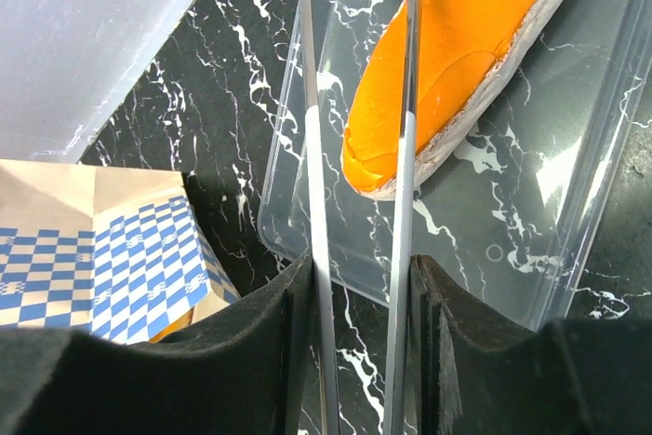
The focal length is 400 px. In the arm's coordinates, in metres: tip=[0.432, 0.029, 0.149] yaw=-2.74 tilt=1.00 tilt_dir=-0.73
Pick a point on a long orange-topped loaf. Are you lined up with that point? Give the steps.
Long orange-topped loaf: pixel (483, 22)
Going straight down, the gripper lands at: (484, 239)
Error right in the picture ≈ 0.018 m
Error up in the picture ≈ 0.116 m
Picture right, in the arm's axes = (cos(yaw), sin(yaw)) = (cos(-2.74), sin(-2.74)) = (-0.920, -0.391)
Picture up, in the arm's axes = (-sin(yaw), cos(yaw)) = (0.391, -0.920)
Move = error right × picture right + error up × picture up = 0.018 × (-0.920, -0.391) + 0.116 × (0.391, -0.920) = (0.029, -0.114) m
New position = tip + move = (0.432, 0.029) + (0.029, -0.114) = (0.461, -0.085) m
Distance to move = √(0.029² + (-0.114)²) = 0.118 m
Lined up (within 0.02 m)? 0.118 ≥ 0.02, so no
